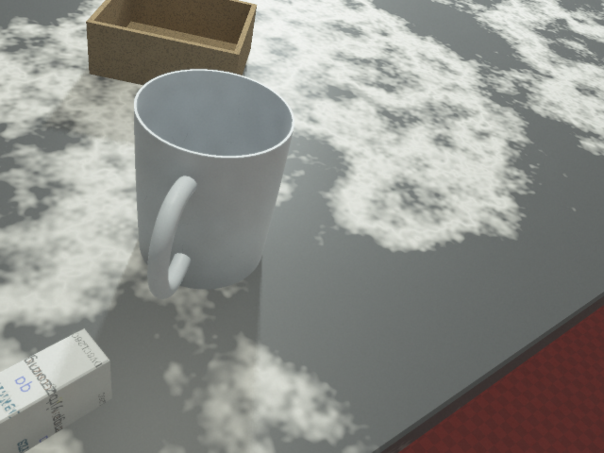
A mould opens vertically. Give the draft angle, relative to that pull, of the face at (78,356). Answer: About 90°
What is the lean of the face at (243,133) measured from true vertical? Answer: About 1°
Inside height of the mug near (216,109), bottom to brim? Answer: About 9.2 cm
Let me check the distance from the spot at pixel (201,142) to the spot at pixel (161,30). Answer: About 25.2 cm
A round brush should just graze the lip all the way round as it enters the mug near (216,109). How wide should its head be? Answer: About 8.1 cm
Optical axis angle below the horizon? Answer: About 42°
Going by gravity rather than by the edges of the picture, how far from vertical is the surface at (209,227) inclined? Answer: About 2°
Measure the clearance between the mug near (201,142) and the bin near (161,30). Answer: About 13.2 cm
